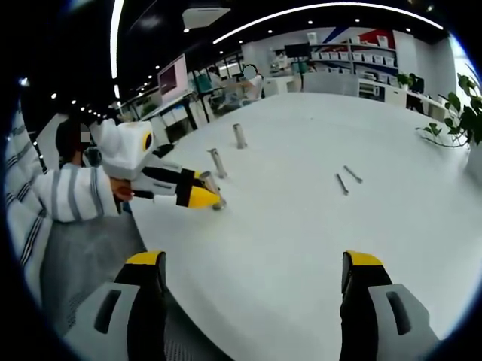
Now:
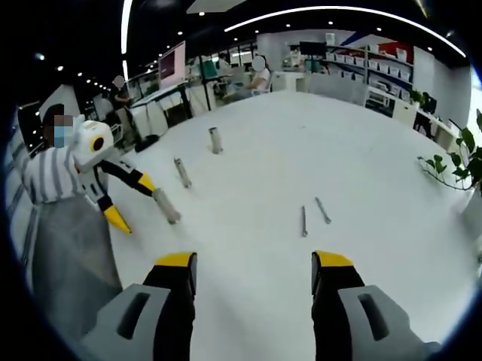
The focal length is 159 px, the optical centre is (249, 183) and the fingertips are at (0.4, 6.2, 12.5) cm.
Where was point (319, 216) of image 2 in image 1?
[352, 178]
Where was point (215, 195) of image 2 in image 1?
[253, 180]
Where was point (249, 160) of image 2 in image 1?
[275, 149]
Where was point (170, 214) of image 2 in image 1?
[217, 202]
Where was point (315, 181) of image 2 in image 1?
[338, 155]
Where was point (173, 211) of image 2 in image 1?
[220, 199]
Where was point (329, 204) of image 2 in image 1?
[356, 169]
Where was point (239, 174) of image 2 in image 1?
[270, 160]
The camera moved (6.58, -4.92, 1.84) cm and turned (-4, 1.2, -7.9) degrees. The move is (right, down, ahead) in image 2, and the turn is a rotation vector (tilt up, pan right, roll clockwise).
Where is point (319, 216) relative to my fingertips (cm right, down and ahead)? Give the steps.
In image 1: (352, 178)
Lens distortion: large, but it mostly cancels out here
Corrected for the turn = (352, 178) rotated by (4, -1.2, 7.9) degrees = (348, 181)
Shift in y = 181 - 216 = -35 px
Pixels from centre = 181 - 183 = -2 px
Depth = (focal length * move down - pixels from centre * move ahead) / shift = (159 * (-4.92) - (-2) * 1.84) / (-35) = (-782.28 - (-3.68)) / (-35) = -778.6 / (-35) = 22.2 cm
Right of the camera: about 10.6 cm
Down from the camera: about 5.1 cm
Offset = (right, down, depth) - fingertips = (10.6, 5.1, 22.2) - (0.4, 6.2, 12.5) = (10.2, -1.1, 9.7) cm
Between the fingers? no
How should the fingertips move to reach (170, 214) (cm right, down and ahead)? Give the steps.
In image 1: (217, 202)
Lens distortion: too large to triangulate
Depth by eye: about 22.3 cm
Right of the camera: about -12.3 cm
Down from the camera: about 4.9 cm
Offset = (right, down, depth) - fingertips = (-12.3, 4.9, 22.3) - (0.4, 6.2, 12.5) = (-12.7, -1.3, 9.8) cm
Between the fingers? no
